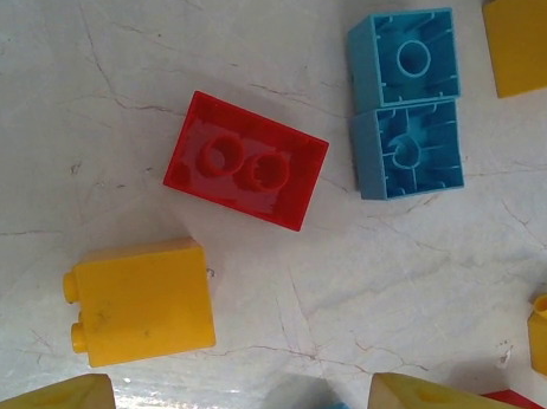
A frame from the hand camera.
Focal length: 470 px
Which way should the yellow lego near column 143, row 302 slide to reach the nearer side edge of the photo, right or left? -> Left.
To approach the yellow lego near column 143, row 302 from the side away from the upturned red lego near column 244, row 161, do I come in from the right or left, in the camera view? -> Left.
